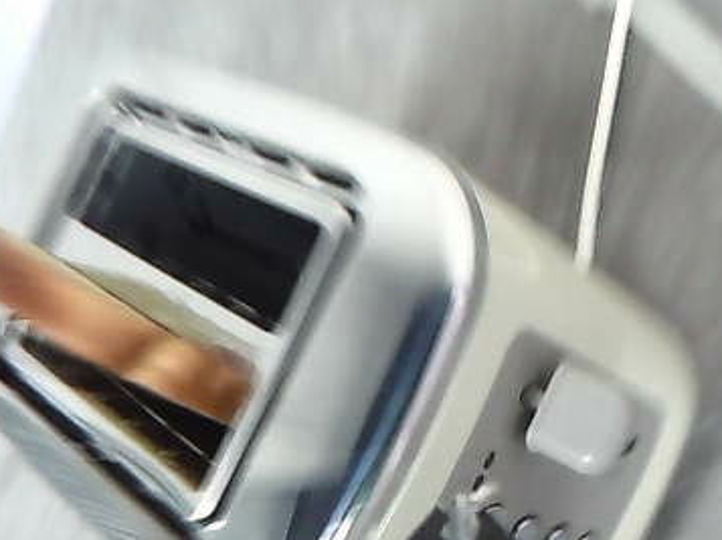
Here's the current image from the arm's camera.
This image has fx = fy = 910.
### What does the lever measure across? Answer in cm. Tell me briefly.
Around 2.9 centimetres across.

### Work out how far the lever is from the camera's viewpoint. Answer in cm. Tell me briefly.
Close to 25.0 centimetres.

